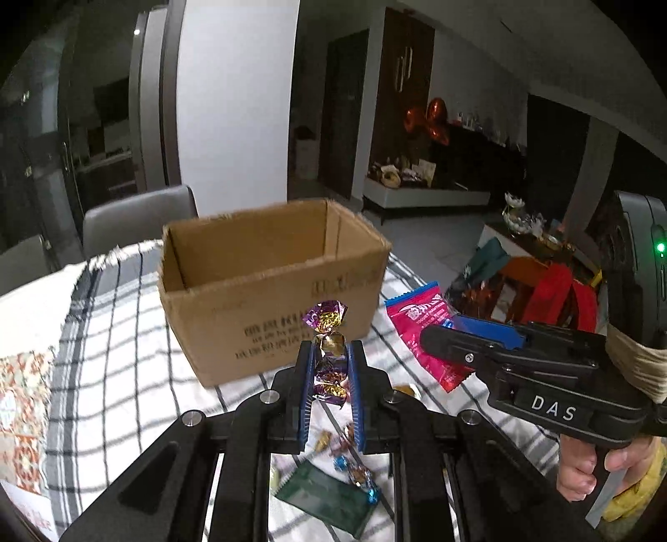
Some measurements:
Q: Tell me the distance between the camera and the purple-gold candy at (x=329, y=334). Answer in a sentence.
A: I'd estimate 127 mm.
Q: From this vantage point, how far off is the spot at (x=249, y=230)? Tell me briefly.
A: Roughly 324 mm from the viewpoint.
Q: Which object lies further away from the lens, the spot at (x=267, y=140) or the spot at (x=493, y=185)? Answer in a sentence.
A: I'd go with the spot at (x=493, y=185).
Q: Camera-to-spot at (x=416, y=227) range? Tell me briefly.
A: Approximately 2445 mm.
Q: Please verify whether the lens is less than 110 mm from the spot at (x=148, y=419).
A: no
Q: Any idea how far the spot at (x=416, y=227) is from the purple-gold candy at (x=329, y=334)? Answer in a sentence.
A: It comes to 2545 mm.
